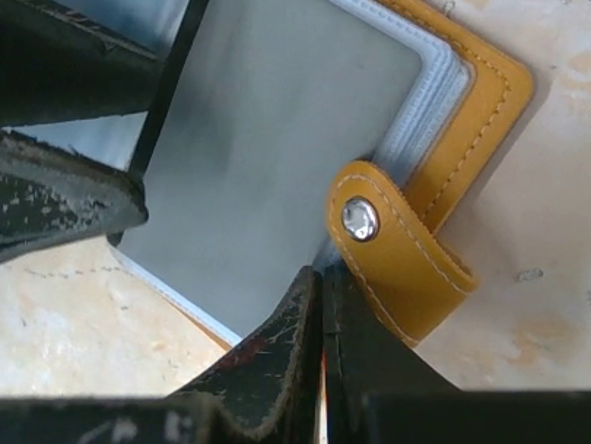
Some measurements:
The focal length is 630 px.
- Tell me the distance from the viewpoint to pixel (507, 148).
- 5.1 inches
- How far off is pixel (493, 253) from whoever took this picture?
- 5.3 inches
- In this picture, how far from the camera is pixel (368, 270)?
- 5.2 inches
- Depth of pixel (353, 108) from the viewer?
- 5.3 inches
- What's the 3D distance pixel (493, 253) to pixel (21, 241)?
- 4.0 inches
